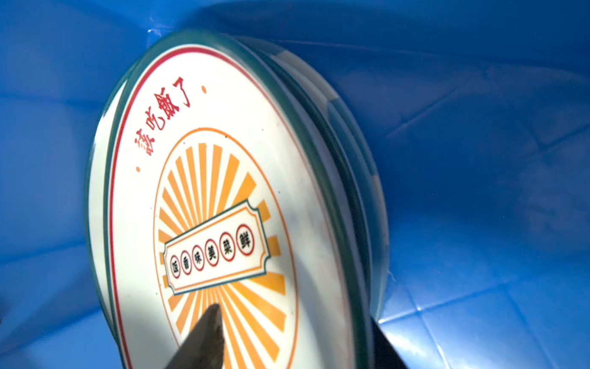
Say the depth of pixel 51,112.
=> 0.17 metres.
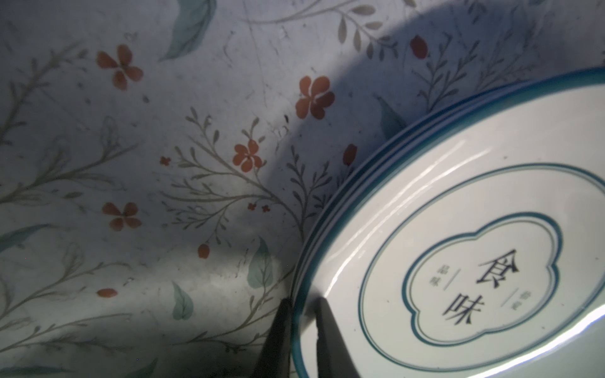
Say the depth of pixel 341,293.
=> 0.10 metres.
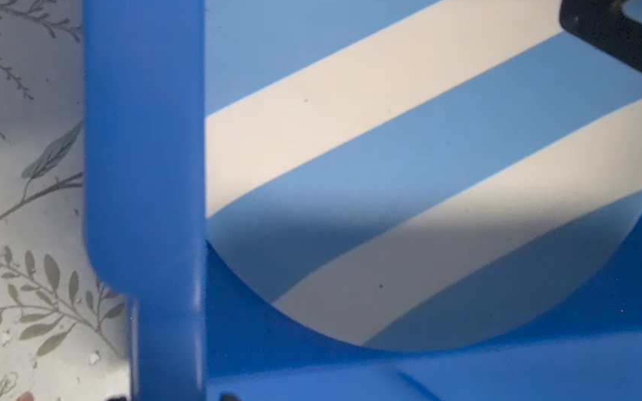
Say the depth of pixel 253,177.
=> 0.17 metres.
